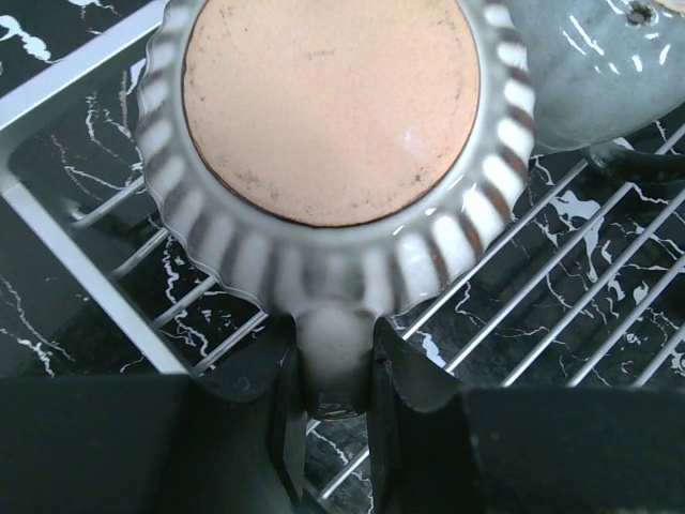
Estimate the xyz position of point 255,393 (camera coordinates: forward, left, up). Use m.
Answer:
(0.069, 0.015, -0.022)

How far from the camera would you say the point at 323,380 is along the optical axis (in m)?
0.10

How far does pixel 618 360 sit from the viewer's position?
0.24 metres

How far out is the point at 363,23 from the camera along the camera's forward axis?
0.270ft

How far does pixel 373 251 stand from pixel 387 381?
2.6 cm

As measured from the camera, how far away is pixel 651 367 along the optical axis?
247 mm

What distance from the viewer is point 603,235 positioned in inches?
9.81

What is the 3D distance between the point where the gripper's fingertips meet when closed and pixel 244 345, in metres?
0.08

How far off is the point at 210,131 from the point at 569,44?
96mm

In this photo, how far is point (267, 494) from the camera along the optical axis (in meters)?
0.07

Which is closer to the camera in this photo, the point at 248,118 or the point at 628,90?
the point at 248,118

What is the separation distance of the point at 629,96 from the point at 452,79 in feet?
0.23

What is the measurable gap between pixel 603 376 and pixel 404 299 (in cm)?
21.0

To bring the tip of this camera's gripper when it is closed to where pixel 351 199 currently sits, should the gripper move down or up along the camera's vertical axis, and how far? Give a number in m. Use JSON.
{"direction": "up", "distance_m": 0.031}

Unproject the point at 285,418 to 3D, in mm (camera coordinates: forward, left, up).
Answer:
(69, 10, -26)

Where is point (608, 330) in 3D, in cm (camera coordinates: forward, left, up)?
(24.4, -15.6, -4.1)

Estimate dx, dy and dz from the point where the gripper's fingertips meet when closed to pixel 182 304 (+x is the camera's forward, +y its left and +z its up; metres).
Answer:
(0.053, 0.077, -0.002)

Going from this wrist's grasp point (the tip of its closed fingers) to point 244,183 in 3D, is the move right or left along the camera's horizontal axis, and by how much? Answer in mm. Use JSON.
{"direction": "left", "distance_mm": 18}

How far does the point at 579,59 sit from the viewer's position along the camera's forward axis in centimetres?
11.2

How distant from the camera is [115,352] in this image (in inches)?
7.70

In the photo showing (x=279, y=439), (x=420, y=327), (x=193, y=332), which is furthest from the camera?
(x=420, y=327)

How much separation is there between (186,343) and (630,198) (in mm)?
271

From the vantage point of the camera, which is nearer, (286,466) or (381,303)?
(286,466)

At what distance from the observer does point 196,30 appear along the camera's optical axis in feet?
0.27

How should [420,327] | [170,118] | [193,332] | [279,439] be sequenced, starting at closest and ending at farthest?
[279,439]
[170,118]
[193,332]
[420,327]

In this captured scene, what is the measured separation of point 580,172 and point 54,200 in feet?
0.94

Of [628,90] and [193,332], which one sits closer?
[628,90]
